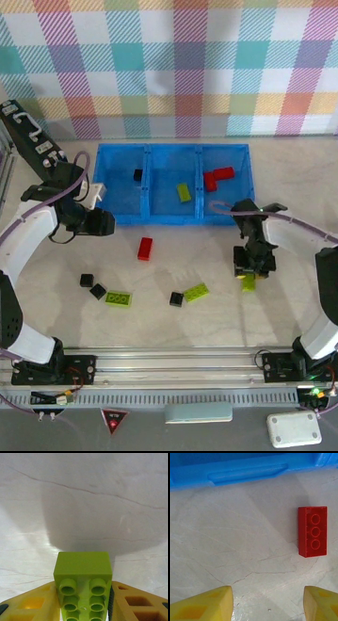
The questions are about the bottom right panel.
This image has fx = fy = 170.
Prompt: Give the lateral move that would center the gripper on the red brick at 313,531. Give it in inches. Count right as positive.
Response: 2.3

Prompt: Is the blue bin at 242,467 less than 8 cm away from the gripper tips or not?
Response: no

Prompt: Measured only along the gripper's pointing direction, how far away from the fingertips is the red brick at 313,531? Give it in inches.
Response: 5.0

